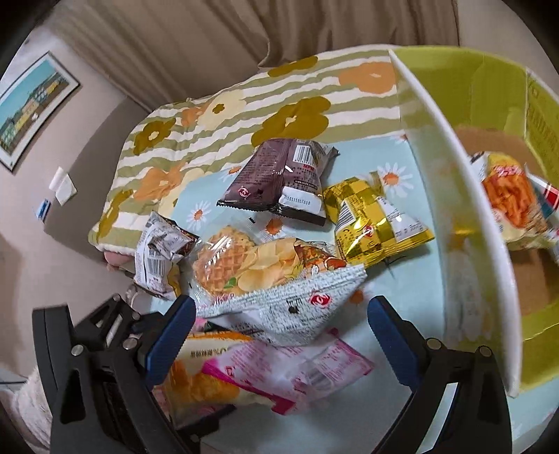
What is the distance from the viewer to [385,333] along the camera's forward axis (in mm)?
84

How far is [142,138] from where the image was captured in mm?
976

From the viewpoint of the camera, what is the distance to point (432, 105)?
9.8cm

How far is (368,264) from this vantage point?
0.532 feet

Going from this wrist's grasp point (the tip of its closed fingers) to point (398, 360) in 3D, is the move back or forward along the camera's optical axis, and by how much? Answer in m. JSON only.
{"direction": "back", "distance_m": 0.061}

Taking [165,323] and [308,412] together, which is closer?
[165,323]

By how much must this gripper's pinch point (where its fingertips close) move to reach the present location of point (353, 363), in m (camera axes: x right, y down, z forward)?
(0.057, 0.066, 0.019)

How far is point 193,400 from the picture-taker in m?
0.13

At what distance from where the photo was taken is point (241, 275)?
14.6 cm

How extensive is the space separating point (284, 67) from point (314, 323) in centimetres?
117.1

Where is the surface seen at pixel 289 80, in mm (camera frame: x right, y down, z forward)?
(36, -718, 787)

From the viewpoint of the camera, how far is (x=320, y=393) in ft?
0.44

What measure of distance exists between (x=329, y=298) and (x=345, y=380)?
0.09 metres

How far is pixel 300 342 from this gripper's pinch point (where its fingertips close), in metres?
0.04

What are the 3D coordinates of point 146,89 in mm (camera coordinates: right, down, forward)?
(-987, -1090, 1046)

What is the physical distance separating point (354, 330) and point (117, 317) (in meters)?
0.22

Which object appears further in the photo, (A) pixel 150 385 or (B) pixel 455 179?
(B) pixel 455 179

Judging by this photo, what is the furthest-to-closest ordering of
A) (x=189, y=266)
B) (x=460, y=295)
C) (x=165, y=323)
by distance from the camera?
(x=189, y=266)
(x=460, y=295)
(x=165, y=323)

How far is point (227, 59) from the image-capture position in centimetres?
96.6

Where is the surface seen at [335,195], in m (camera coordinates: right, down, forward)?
(0.054, -0.043, 0.208)

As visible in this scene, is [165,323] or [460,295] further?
[460,295]

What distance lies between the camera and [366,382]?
151 mm

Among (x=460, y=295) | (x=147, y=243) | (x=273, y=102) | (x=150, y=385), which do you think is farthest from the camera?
(x=273, y=102)

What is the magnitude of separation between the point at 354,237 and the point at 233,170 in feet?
0.87

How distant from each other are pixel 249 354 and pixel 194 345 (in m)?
0.05

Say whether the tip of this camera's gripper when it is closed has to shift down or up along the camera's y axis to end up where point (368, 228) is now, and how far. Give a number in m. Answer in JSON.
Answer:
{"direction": "up", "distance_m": 0.044}

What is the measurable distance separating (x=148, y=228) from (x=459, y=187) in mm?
338
